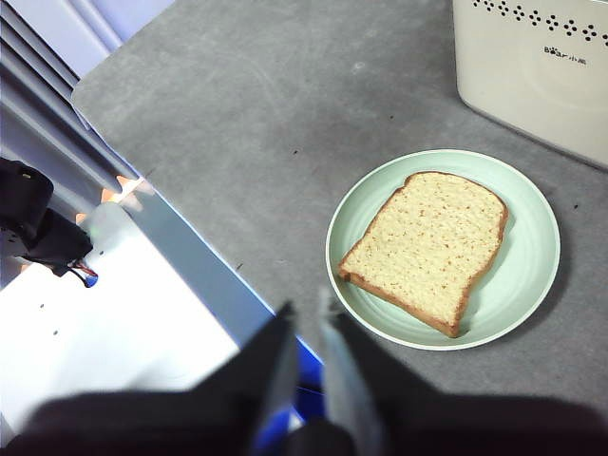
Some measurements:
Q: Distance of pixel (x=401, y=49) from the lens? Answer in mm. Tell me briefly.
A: Looks like 551 millimetres.
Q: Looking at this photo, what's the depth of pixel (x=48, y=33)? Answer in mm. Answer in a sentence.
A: Pixel (x=48, y=33) sits about 1141 millimetres away.
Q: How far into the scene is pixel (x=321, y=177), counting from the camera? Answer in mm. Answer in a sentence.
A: Pixel (x=321, y=177) sits about 489 millimetres away.
